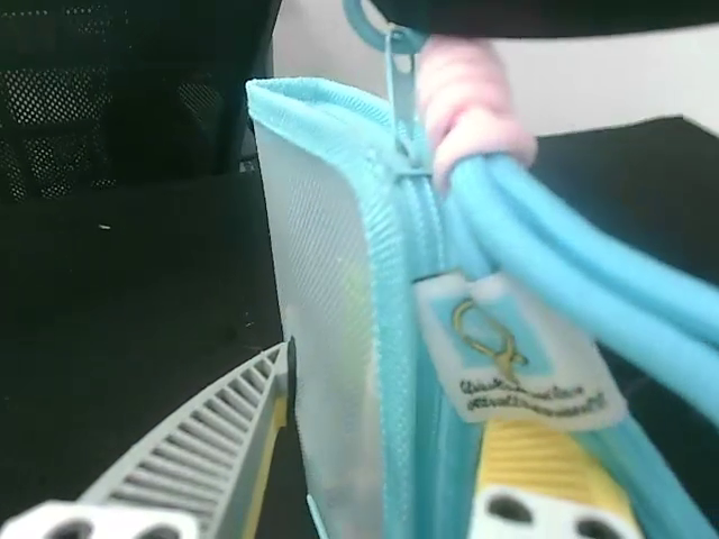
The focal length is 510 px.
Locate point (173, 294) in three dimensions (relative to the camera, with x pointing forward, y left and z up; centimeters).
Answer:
(33.1, 12.0, -1.6)

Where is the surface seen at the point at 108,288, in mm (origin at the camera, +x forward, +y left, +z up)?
(339, 167, -12)

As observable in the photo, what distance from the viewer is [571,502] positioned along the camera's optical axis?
0.074 meters

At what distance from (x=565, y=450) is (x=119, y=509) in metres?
0.068

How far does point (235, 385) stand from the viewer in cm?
10.8

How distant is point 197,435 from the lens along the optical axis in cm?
9.3

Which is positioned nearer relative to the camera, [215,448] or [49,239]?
[215,448]

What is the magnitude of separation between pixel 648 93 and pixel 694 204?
23.4 cm

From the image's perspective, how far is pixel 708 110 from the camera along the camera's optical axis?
53.1cm

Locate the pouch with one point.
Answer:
[327,282]

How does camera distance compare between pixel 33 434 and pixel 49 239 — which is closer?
pixel 33 434

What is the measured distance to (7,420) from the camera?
261mm

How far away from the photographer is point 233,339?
0.296 m

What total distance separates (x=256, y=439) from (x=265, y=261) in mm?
263

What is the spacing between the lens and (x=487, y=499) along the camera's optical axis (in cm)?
7.4

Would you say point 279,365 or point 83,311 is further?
point 83,311

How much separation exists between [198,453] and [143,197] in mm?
390

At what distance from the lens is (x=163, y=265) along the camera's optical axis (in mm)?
356
